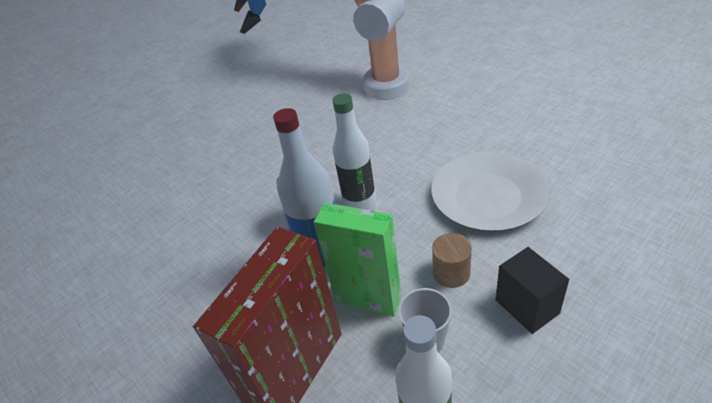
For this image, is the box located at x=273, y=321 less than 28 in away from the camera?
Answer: Yes.
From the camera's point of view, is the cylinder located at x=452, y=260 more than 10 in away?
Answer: Yes.
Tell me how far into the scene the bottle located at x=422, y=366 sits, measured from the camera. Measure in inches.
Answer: 19.8 in.
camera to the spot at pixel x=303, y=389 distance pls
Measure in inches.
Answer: 27.1 in.
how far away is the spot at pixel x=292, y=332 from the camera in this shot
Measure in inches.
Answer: 24.3 in.
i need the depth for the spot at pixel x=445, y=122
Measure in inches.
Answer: 42.6 in.
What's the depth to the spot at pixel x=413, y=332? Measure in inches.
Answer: 19.0 in.
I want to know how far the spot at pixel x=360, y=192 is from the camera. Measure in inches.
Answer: 34.5 in.
